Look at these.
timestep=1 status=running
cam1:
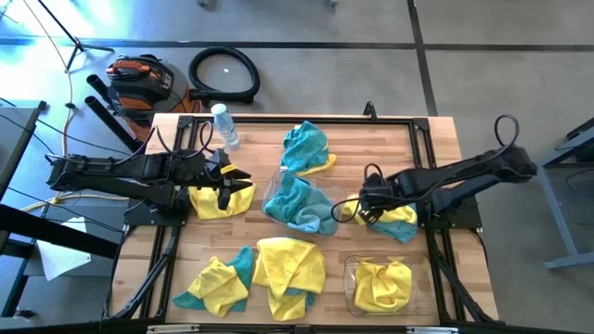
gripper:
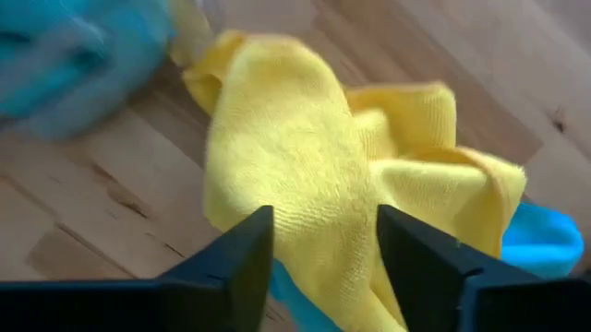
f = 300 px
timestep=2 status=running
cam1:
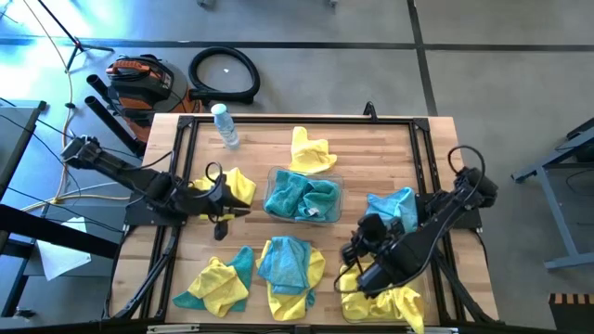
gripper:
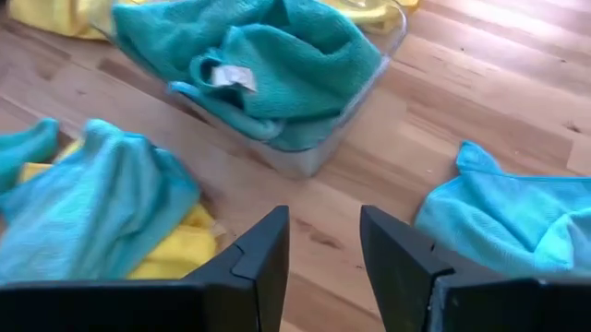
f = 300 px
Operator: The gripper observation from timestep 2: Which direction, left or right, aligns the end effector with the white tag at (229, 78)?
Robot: left
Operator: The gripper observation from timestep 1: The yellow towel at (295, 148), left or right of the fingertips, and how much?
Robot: left: 1.2 centimetres
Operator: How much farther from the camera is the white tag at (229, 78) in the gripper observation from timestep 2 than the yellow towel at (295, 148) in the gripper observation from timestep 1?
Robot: 8.4 centimetres
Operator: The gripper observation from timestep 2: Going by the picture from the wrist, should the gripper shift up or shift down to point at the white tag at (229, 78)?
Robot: up
